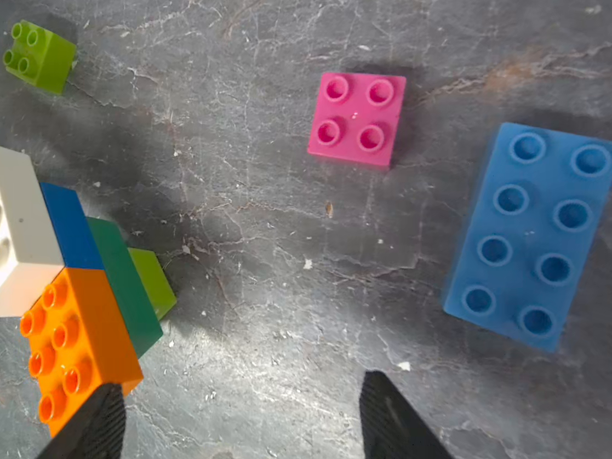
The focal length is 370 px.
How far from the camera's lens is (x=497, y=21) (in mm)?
154

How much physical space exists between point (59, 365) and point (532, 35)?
0.679 feet

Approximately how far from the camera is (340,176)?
168mm

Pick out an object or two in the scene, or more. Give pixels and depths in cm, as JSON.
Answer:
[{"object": "heart", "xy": [70, 271], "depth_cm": 12.8}, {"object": "pink brick", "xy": [358, 121], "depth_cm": 14.7}]

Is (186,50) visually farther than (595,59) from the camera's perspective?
Yes

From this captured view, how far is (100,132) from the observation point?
0.650ft

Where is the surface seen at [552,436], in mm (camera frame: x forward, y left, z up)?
(153, -82, -66)

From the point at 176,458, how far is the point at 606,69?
238mm

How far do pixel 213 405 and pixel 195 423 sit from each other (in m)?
0.01

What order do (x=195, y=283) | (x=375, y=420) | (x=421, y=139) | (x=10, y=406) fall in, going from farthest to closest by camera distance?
(x=10, y=406) → (x=195, y=283) → (x=421, y=139) → (x=375, y=420)

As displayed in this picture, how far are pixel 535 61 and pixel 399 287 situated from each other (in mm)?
93

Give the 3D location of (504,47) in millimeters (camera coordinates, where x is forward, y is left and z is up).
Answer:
(154, -73, 65)

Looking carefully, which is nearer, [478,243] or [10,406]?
[478,243]

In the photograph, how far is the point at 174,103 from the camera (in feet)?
0.61

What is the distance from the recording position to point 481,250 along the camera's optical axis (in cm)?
13.7

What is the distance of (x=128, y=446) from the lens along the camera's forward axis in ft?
0.64

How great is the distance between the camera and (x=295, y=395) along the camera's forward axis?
17.2 cm

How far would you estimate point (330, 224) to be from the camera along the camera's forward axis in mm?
169
